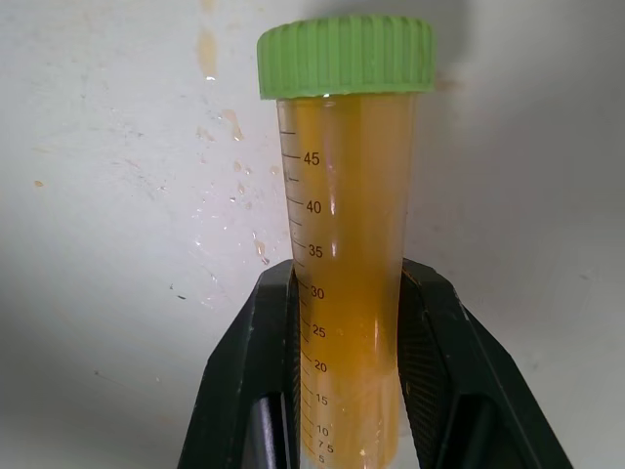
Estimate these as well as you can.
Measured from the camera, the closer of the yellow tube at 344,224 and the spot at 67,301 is the yellow tube at 344,224.
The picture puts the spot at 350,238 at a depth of 0.075 m.
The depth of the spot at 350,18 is 0.060 m.
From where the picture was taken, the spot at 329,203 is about 0.073 m away.
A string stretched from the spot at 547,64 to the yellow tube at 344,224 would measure 0.059 m.
